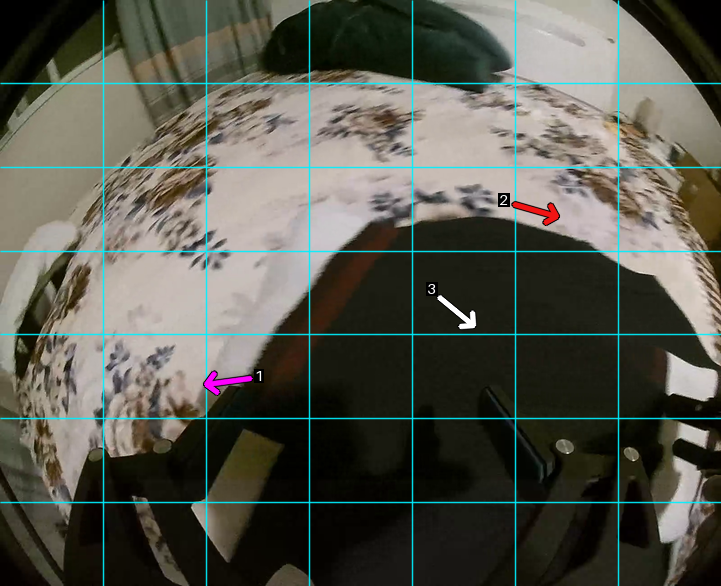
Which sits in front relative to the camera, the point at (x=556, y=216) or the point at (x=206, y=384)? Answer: The point at (x=206, y=384)
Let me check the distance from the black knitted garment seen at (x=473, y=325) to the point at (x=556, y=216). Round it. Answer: 25 centimeters
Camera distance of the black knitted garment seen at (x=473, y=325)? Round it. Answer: 19 centimeters
